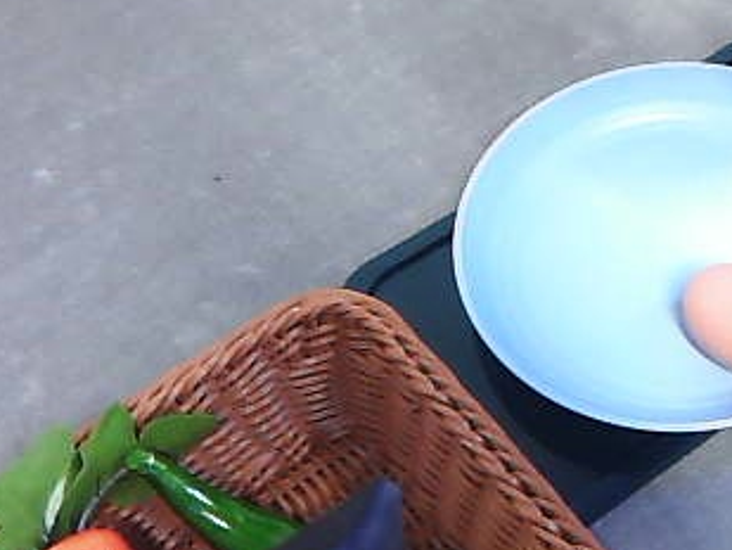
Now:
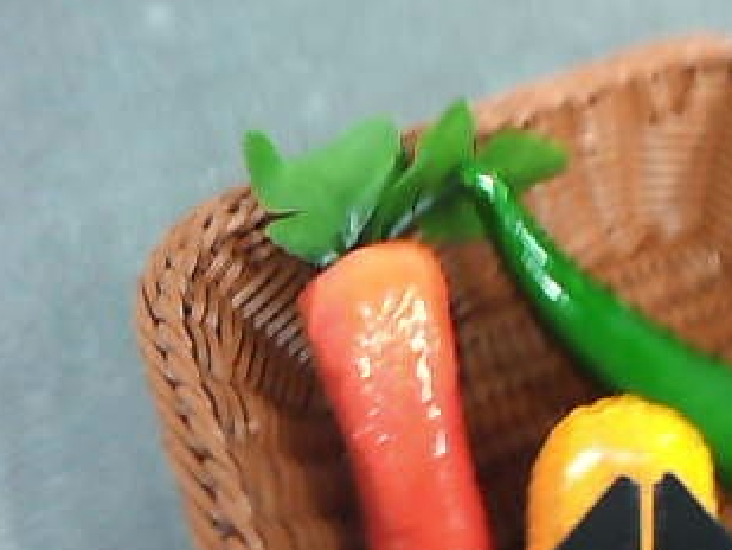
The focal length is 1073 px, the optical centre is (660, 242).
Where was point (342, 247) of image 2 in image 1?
[41, 544]
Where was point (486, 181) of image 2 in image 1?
[150, 459]
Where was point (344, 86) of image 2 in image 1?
[55, 367]
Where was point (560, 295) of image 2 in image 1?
[228, 529]
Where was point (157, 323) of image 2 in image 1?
out of view
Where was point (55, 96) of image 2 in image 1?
out of view
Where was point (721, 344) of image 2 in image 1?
hidden
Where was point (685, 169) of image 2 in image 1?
[328, 391]
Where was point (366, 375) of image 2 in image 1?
out of view
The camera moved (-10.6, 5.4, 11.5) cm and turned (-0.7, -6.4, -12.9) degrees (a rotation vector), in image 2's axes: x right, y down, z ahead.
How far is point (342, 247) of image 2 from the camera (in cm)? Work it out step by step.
Match in image 1: (41, 544)
Lens distortion: small
Corrected for the turn = (41, 544) rotated by (0.7, 6.4, 12.9) degrees = (146, 389)
Disparity in x = 146 − 342 = -196 px
Pixels from centre = 146 − 660 = -514 px
Depth = (focal length × move right − pixels from centre × move ahead) / disparity = (1073 × (-10.6) − (-514) × 11.5) / (-196) = (-11373.8 − (-5911)) / (-196) = -5462.8 / (-196) = 27.9 cm
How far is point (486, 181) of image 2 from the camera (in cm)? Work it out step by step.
Match in image 1: (150, 459)
Lens distortion: small
Corrected for the turn = (150, 459) rotated by (0.7, 6.4, 12.9) degrees = (258, 335)
Disparity in x = 258 − 486 = -228 px
Pixels from centre = 258 − 660 = -402 px
Depth = (focal length × move right − pixels from centre × move ahead) / disparity = (1073 × (-10.6) − (-402) × 11.5) / (-228) = (-11373.8 − (-4623)) / (-228) = -6750.8 / (-228) = 29.6 cm
